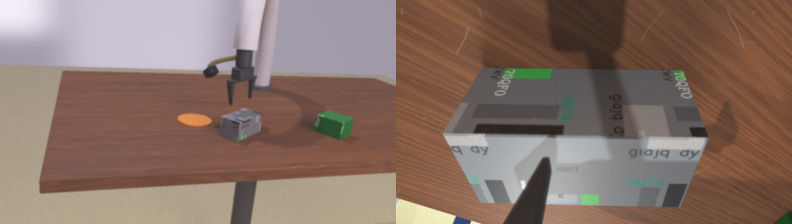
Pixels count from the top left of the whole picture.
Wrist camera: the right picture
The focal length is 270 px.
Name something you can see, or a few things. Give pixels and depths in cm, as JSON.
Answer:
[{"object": "box", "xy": [581, 134], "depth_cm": 11.7}]

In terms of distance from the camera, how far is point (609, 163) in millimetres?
128

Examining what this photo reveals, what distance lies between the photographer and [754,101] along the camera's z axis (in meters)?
0.169

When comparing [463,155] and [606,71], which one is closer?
[463,155]

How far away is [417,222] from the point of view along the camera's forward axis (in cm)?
218.1

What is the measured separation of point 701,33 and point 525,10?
9.0 cm

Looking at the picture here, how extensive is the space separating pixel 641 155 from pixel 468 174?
0.283ft

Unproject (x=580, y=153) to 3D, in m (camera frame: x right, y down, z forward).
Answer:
(-0.006, 0.019, 0.124)

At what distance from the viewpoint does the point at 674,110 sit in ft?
0.422

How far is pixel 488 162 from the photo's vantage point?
0.425 feet

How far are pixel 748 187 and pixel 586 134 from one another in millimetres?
184

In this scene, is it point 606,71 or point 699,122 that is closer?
point 699,122

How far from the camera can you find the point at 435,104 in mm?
178

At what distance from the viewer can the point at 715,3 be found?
0.426 ft

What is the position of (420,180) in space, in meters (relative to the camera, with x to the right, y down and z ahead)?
(-0.150, 0.059, 0.237)

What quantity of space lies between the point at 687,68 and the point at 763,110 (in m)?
0.063

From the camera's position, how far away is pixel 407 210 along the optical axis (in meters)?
2.045
